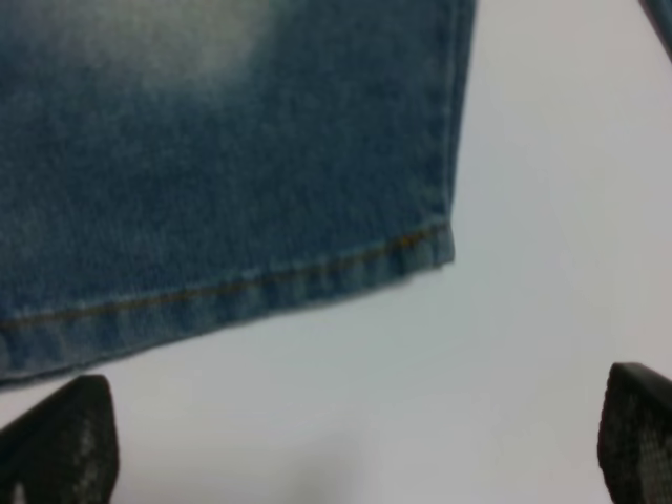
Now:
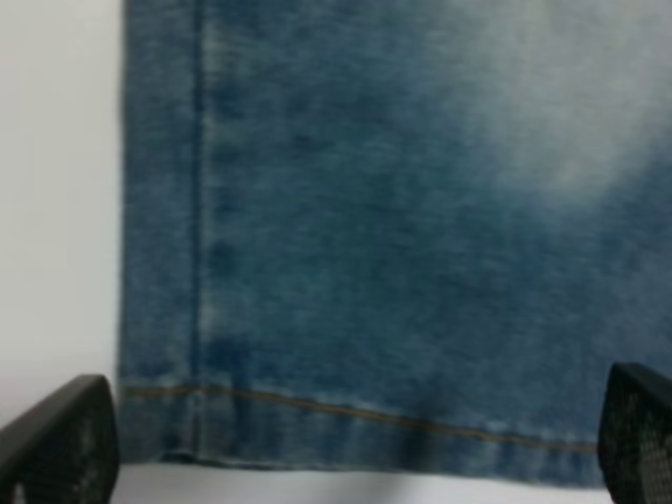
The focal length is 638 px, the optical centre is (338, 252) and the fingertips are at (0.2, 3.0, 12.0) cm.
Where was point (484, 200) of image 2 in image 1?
[140, 104]
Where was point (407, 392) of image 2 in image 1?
[155, 274]
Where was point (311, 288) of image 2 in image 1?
[25, 226]
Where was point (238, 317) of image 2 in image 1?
out of view
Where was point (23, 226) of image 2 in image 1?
out of view
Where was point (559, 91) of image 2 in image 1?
out of view
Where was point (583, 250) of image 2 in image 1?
[249, 113]
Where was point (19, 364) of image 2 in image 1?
out of view
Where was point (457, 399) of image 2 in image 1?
[200, 264]
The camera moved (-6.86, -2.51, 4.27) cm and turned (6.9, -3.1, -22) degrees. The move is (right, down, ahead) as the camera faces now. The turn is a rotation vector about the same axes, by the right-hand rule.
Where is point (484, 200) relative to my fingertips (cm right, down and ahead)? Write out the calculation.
In image 1: (140, 104)
Lens distortion: small
Without the rotation = (140, 104) rotated by (-6.9, 3.1, 22) degrees = (234, 129)
Parallax in x = 234 - 484 = -250 px
Pixels from centre = 234 - 338 = -104 px
Depth = (focal length * move right - pixels from centre * move ahead) / parallax = (638 * (-6.86) - (-104) * 4.27) / (-250) = (-4376.68 - (-444.08)) / (-250) = -3932.6 / (-250) = 15.7 cm
Right of the camera = (x - centre x) * depth / focal length = (484 - 338) * 15.7 / 638 = 3.6 cm
Down from the camera = (y - centre y) * depth / focal length = (200 - 252) * 15.7 / 638 = -1.3 cm
From the fingertips = (right, down, depth) - fingertips = (3.6, -1.3, 15.7) - (0.2, 3.0, 12.0) = (3.4, -4.3, 3.7) cm
Between the fingers? no
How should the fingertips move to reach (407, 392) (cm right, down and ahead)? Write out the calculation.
In image 1: (155, 274)
Lens distortion: small
Without the rotation = (155, 274) rotated by (-6.9, 3.1, 22) degrees = (181, 285)
Parallax in x = 181 - 407 = -226 px
Pixels from centre = 181 - 338 = -157 px
Depth = (focal length * move right - pixels from centre * move ahead) / parallax = (638 * (-6.86) - (-157) * 4.27) / (-226) = (-4376.68 - (-670.39)) / (-226) = -3706.29 / (-226) = 16.4 cm
Right of the camera = (x - centre x) * depth / focal length = (407 - 338) * 16.4 / 638 = 1.8 cm
Down from the camera = (y - centre y) * depth / focal length = (392 - 252) * 16.4 / 638 = 3.6 cm
From the fingertips = (right, down, depth) - fingertips = (1.8, 3.6, 16.4) - (0.2, 3.0, 12.0) = (1.6, 0.6, 4.4) cm
Between the fingers? no
